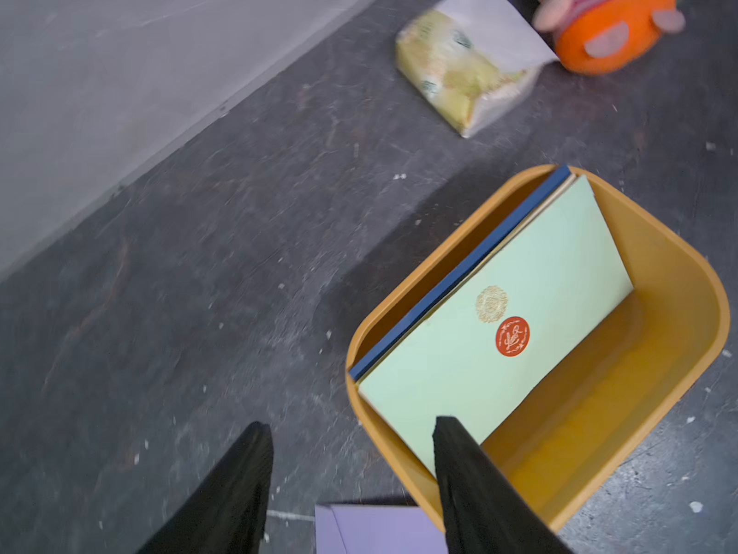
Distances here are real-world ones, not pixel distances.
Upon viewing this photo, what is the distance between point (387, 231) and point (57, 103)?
0.358 metres

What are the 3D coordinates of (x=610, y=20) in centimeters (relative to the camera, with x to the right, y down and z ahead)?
(21.3, -21.2, 27.8)

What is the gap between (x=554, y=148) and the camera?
12.54 inches

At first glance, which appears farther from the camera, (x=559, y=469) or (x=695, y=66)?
(x=695, y=66)

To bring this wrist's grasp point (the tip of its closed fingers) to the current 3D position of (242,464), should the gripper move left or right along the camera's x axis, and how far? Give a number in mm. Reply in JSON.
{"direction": "left", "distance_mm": 26}

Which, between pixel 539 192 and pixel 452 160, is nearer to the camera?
pixel 539 192

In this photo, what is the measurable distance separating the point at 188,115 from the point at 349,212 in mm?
251

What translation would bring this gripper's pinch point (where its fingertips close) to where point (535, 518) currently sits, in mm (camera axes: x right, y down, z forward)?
(38, -3, -33)

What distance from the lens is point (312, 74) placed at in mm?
373

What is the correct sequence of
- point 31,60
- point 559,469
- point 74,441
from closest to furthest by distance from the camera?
point 559,469, point 31,60, point 74,441

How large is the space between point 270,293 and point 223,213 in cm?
10.9

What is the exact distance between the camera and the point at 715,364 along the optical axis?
265mm

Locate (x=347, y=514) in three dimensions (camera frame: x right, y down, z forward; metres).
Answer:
(-0.019, 0.185, 0.264)

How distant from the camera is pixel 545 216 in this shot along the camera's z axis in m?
0.233

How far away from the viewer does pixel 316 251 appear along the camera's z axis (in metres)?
0.320

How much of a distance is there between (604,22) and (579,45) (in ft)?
0.069

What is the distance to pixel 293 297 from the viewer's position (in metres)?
0.311

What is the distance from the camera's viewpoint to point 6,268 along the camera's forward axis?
1.168 ft

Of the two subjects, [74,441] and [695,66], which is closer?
[74,441]

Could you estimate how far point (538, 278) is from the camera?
0.240m

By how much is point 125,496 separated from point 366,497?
227 mm

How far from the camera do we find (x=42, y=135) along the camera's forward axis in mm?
301

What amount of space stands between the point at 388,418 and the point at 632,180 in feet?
1.006

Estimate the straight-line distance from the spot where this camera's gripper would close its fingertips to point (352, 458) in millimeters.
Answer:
203

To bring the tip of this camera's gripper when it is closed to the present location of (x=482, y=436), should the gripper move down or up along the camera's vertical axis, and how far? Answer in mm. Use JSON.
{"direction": "down", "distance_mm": 70}

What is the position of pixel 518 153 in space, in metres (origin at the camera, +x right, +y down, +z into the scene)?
(0.151, -0.118, 0.321)

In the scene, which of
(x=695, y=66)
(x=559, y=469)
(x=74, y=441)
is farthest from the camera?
(x=695, y=66)
